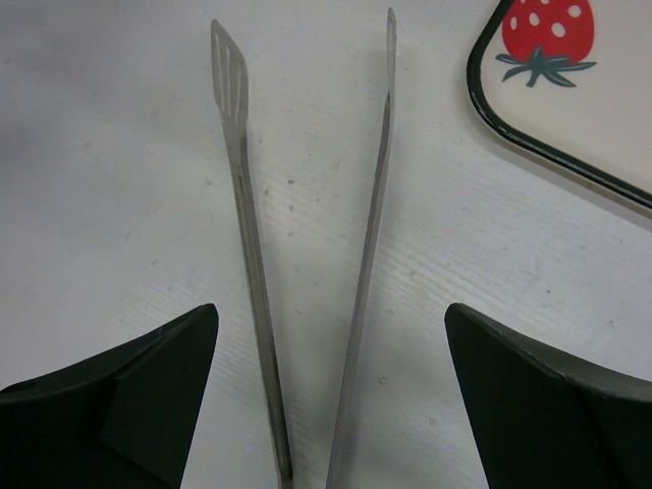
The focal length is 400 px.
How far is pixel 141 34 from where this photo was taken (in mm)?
268

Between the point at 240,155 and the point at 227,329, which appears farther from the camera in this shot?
the point at 240,155

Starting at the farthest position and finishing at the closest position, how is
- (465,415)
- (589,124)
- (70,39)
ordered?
(70,39), (589,124), (465,415)

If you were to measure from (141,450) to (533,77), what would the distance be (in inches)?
10.36

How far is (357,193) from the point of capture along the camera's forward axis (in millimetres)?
233

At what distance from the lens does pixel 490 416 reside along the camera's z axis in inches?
4.32

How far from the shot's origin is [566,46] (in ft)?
0.780

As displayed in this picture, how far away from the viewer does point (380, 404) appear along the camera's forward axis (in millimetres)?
209

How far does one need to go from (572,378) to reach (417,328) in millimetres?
133

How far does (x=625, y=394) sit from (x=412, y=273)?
0.150 m

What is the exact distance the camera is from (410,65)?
0.247 m

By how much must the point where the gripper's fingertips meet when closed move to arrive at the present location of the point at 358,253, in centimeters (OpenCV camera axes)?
(1.5, -1.7, 7.7)

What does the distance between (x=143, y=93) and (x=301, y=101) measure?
105 millimetres

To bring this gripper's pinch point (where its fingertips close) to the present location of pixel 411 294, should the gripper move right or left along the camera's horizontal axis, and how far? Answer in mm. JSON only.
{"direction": "right", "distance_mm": 43}

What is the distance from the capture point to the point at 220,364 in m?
0.219

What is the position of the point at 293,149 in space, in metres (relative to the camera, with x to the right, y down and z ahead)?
(-0.024, -0.061, 0.242)

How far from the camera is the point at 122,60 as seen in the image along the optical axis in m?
0.265

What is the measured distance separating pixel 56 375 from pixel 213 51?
0.782 ft

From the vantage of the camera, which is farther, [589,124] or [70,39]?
[70,39]

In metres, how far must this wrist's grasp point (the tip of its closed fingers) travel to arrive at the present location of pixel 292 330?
0.079

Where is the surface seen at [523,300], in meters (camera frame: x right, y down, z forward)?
(0.101, 0.026, 0.214)

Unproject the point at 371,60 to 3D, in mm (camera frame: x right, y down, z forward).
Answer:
(23, -119, 250)

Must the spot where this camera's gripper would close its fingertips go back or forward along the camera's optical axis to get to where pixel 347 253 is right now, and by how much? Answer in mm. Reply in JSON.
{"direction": "forward", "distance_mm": 77}

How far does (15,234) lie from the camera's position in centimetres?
24.6

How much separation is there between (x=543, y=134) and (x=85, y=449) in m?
0.250

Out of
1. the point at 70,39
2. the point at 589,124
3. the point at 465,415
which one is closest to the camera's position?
the point at 465,415

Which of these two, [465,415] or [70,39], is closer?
[465,415]
